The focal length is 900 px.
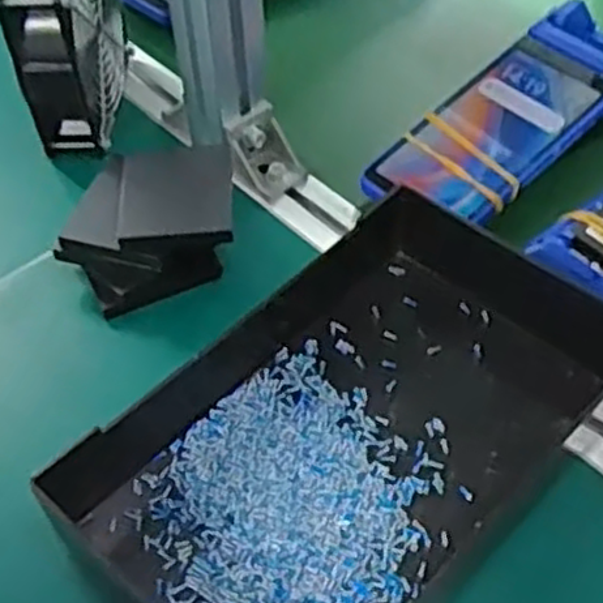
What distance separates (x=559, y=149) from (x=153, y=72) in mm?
318

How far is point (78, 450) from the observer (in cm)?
39.5

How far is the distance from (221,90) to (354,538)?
0.932 ft

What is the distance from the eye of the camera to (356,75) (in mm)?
843

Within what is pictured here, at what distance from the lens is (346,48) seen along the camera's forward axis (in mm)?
846

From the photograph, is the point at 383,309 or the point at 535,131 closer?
the point at 383,309

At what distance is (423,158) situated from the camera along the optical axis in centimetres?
56.1

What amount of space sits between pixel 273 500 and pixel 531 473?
0.127 meters

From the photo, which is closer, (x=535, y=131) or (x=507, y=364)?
(x=507, y=364)

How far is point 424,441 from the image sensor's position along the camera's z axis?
0.444 metres

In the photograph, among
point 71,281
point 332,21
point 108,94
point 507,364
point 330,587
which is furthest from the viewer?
point 332,21

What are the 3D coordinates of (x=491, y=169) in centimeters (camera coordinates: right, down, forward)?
(11.7, -8.2, 55.7)

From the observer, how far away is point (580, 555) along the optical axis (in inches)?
16.33

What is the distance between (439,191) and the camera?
1.786ft

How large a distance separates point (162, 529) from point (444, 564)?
13.3 centimetres

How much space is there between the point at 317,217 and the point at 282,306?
0.133 metres

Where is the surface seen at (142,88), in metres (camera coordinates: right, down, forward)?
(-0.119, -0.159, 0.678)

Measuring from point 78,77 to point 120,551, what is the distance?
0.973 feet

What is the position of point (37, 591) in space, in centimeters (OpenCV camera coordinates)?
(-12.8, 14.0, 42.6)

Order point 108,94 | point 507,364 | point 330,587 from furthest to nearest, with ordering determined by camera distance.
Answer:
point 108,94 → point 507,364 → point 330,587

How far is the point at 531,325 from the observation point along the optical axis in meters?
0.485

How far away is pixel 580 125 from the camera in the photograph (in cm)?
56.7

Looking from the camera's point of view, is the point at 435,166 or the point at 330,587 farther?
the point at 435,166
